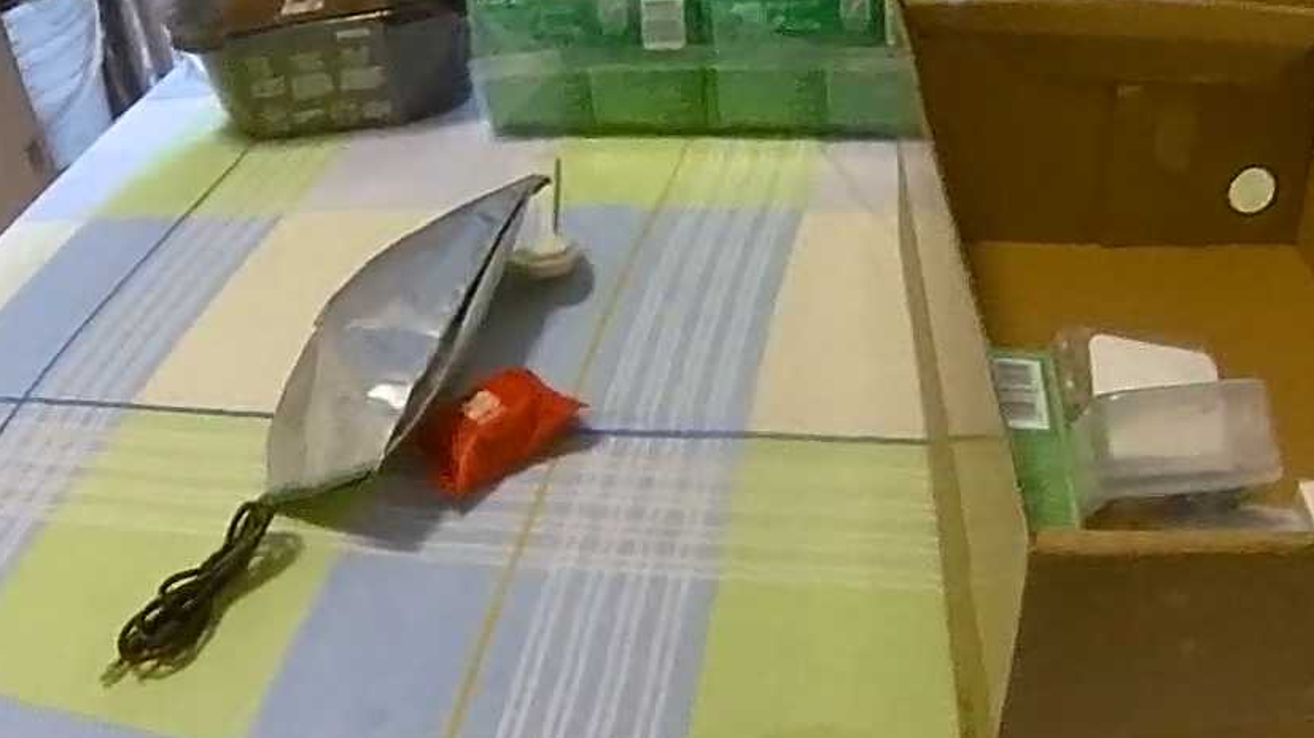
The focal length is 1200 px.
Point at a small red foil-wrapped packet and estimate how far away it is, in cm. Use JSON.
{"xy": [501, 422], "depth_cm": 46.6}
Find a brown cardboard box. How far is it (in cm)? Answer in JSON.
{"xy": [1252, 687], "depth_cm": 25.6}
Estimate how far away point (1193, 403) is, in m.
0.316
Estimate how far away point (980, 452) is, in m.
0.300
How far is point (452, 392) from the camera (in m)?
0.510
